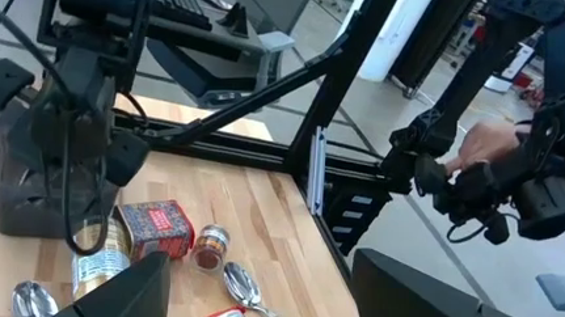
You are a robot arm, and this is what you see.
- Camera-to-small jar located at (210, 249) range? Measure in inches. Format: JSON
- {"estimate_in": 20.5}
- How far does the small jar located at (210, 249) sit to either side of the jaws? Measure in inches. Format: JSON Positive means left.
- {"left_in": 1.1}
